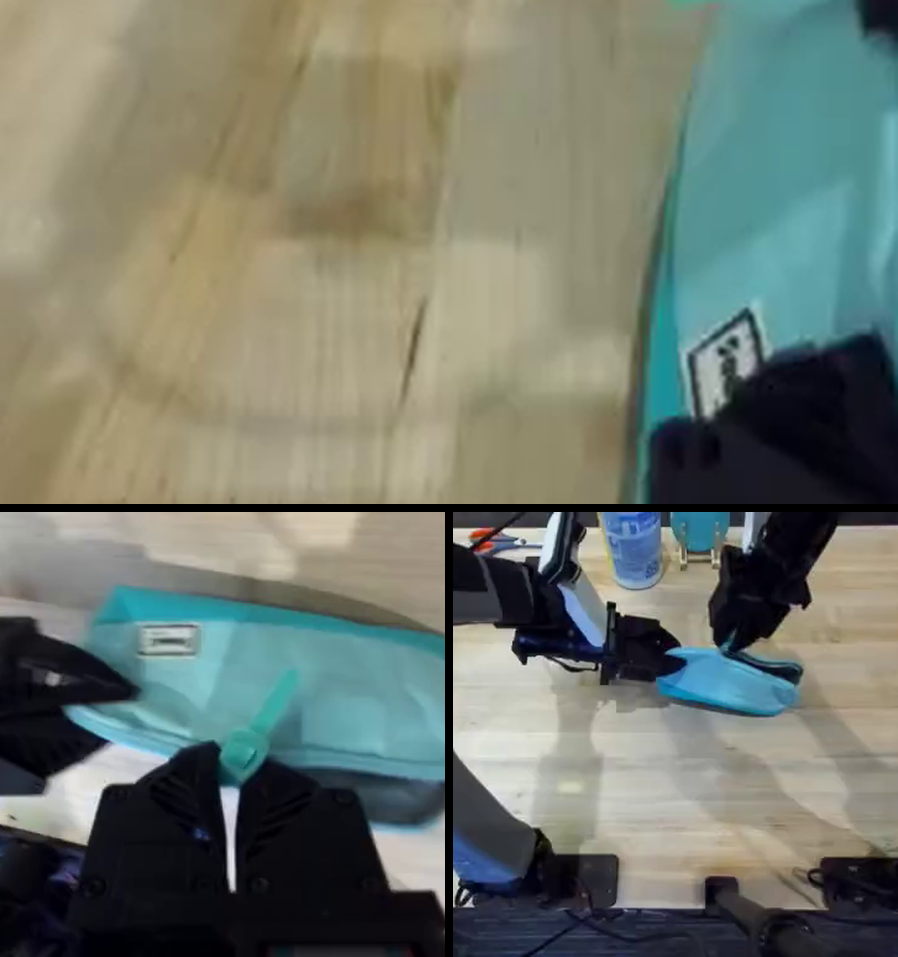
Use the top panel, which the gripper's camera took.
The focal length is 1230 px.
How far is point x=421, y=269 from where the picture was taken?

Depth: 32.8 cm.

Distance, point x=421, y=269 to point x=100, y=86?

I'd say 11.8 cm.

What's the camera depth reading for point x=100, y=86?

Somewhere near 37.8 cm.

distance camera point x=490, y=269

Close to 32.7 cm.

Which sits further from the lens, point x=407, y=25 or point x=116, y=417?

Probably point x=407, y=25.

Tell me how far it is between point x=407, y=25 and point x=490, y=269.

That's roughly 10.2 cm.

